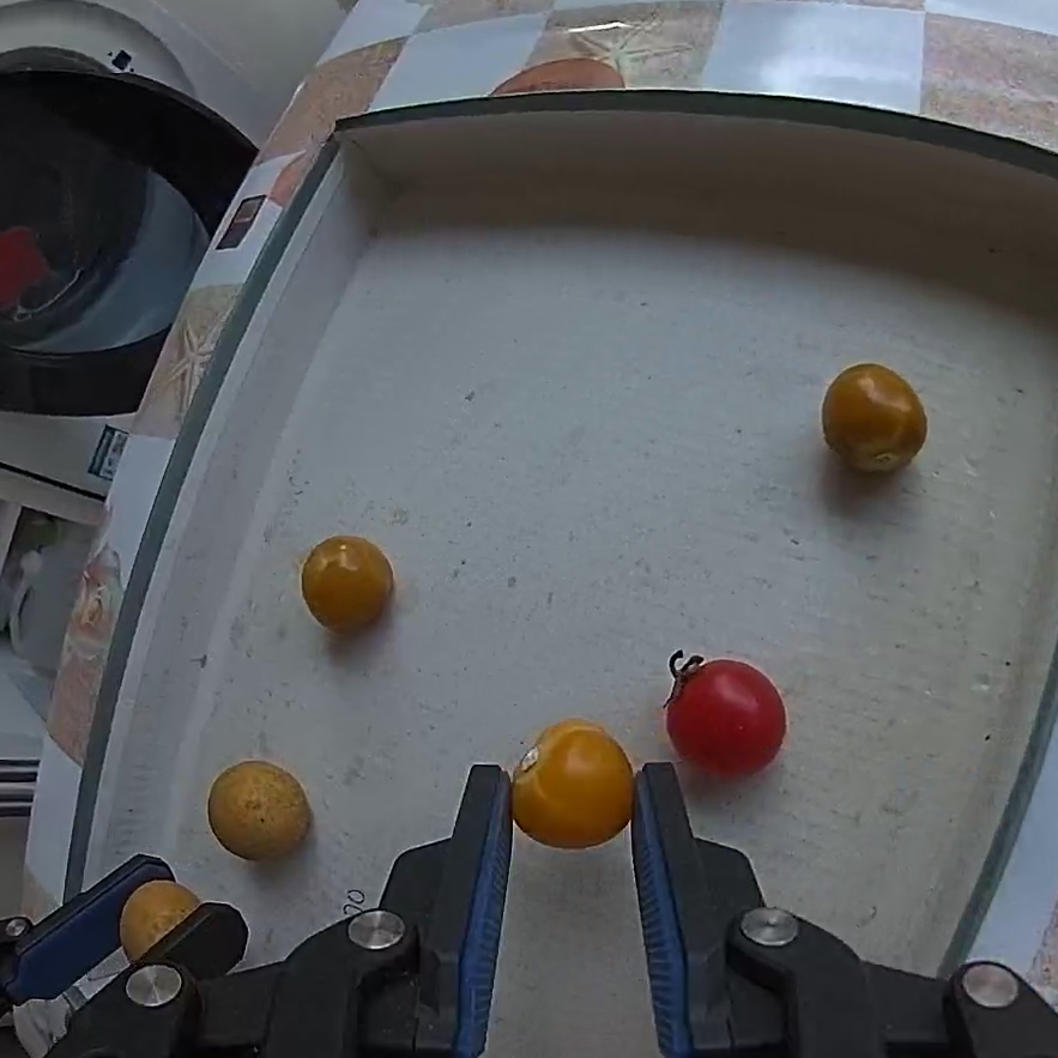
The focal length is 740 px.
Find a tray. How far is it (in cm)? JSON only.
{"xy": [534, 345], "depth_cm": 17.9}
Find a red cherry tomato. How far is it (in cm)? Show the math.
Location: (720, 713)
Opposite edges: (665, 707), (785, 725)
Size in pixels = √((785 - 665)² + (725 - 707)²) = 121 px
Real size ≈ 2.2 cm
Distance = focal length · real size / size in pixels = 740 · 2.2 / 121 = 13.5 cm
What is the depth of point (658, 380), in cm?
16.4
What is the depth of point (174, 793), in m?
0.205
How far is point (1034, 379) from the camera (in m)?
0.132
